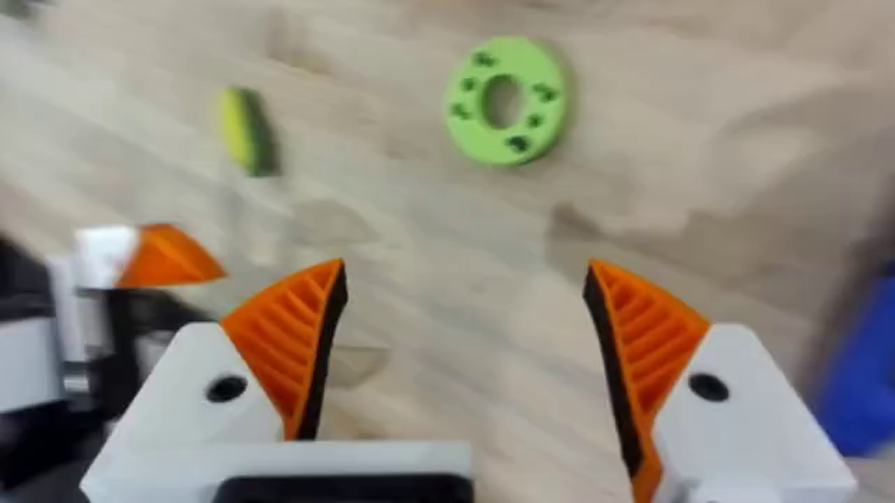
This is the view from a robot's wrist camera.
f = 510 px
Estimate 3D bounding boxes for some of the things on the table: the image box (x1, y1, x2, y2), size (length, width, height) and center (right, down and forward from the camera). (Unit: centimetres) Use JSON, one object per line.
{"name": "green ring", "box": [445, 38, 568, 165], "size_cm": [8.7, 8.4, 2.0], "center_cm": [4.3, -10.7, 36.8]}
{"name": "yellow and green object", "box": [218, 88, 280, 176], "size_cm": [8.0, 3.3, 3.0], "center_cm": [-18.3, -11.1, 47.6]}

